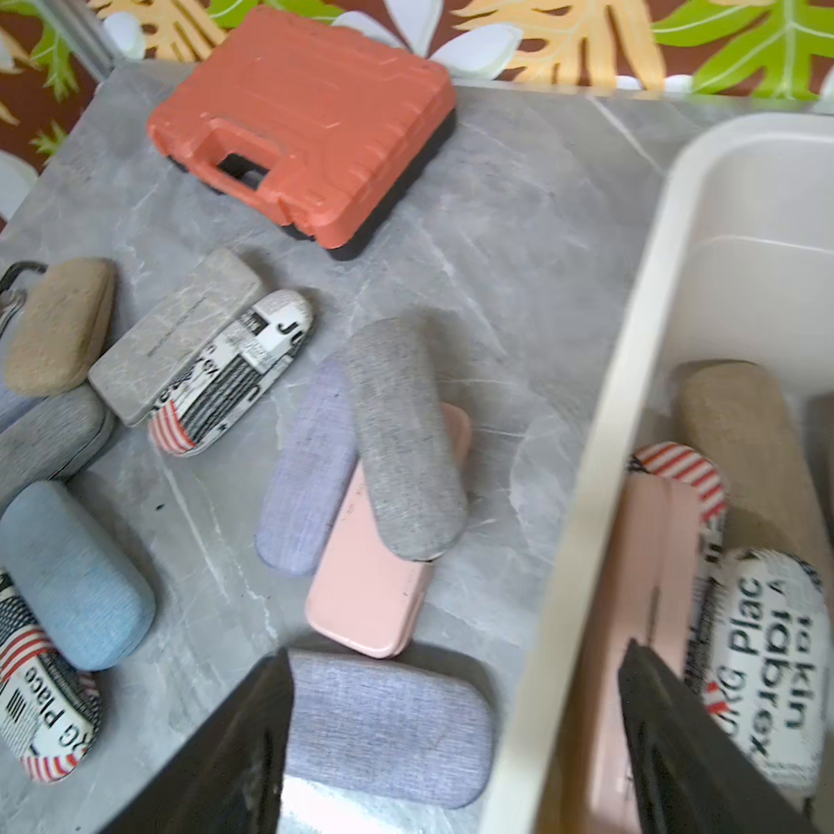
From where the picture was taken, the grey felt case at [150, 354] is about 39.9 centimetres away.
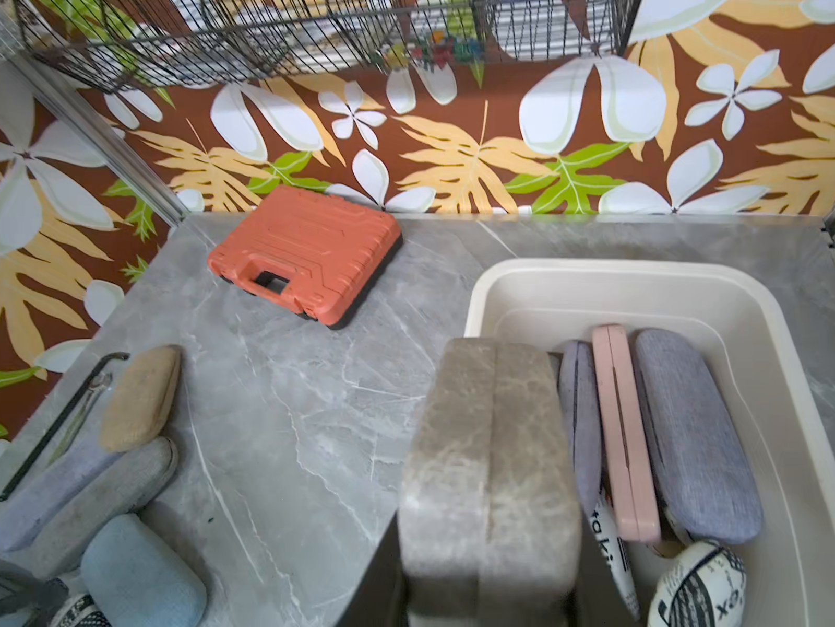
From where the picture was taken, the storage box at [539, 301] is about 33.3 centimetres away.
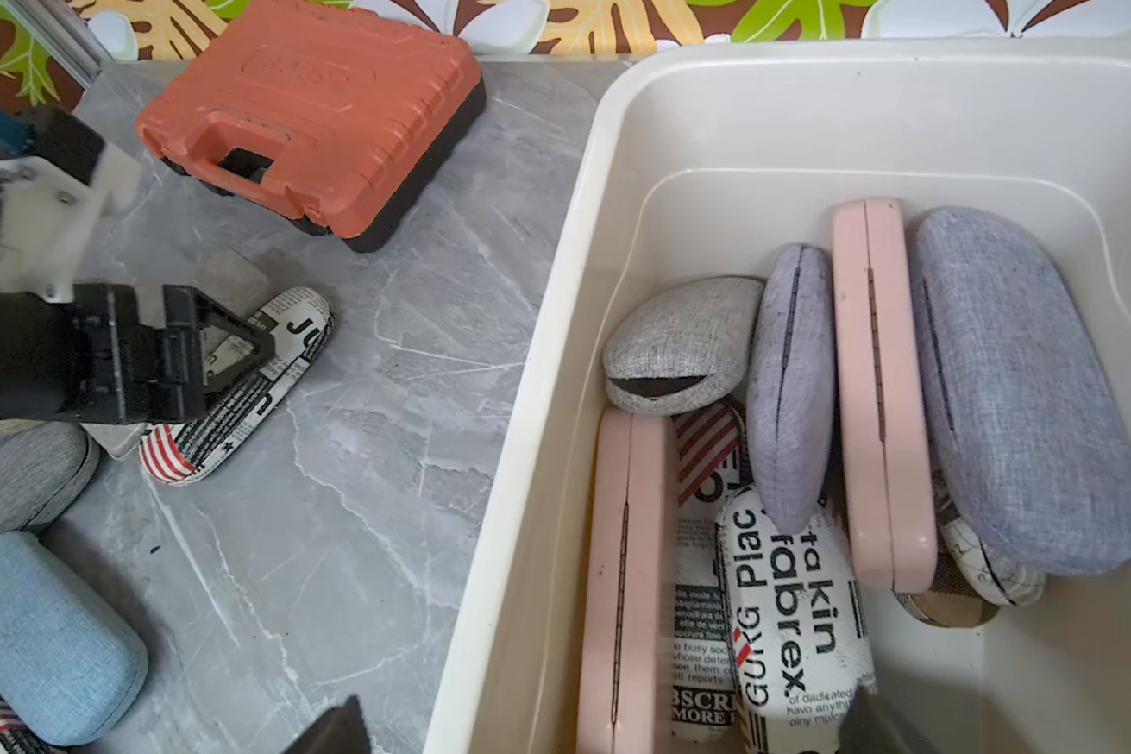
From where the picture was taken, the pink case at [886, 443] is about 22.4 centimetres away.
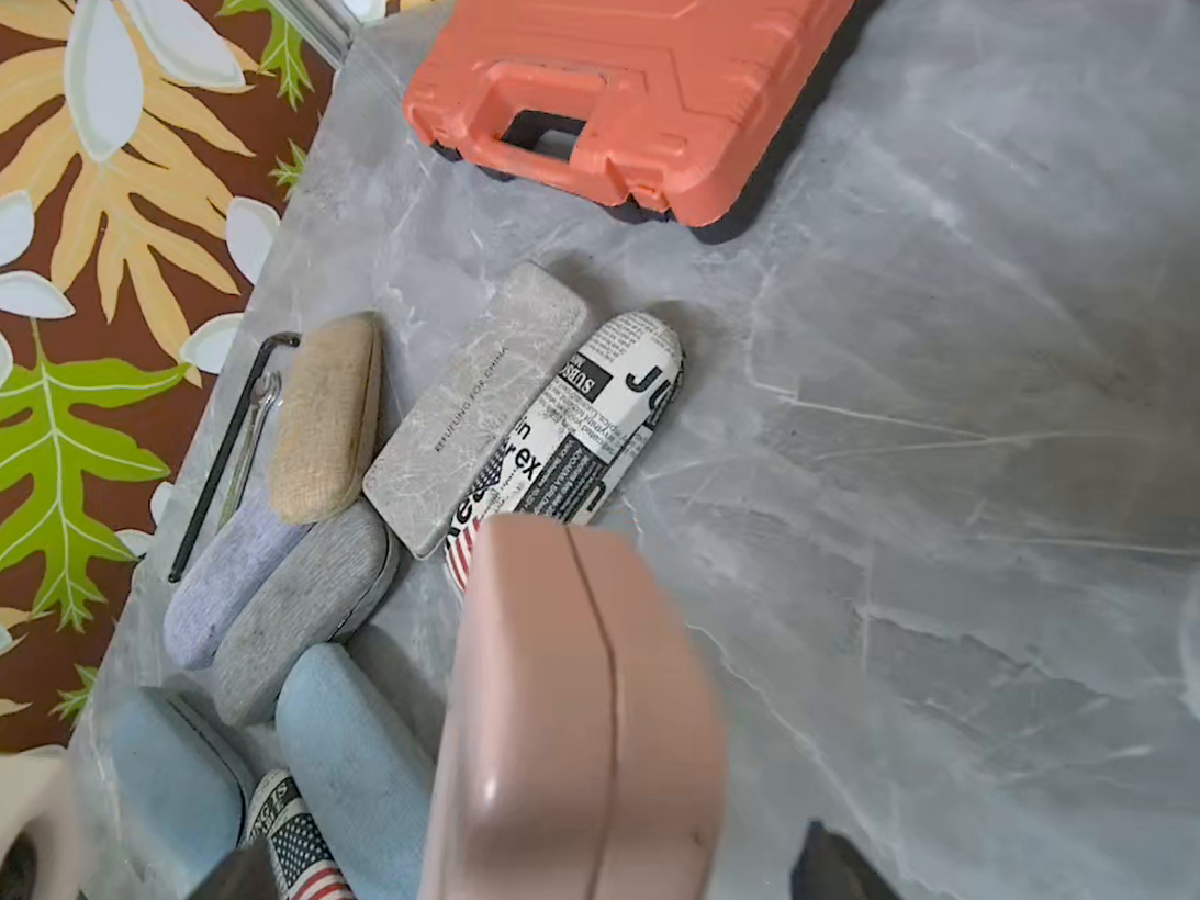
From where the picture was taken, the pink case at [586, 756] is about 8.0 centimetres away.
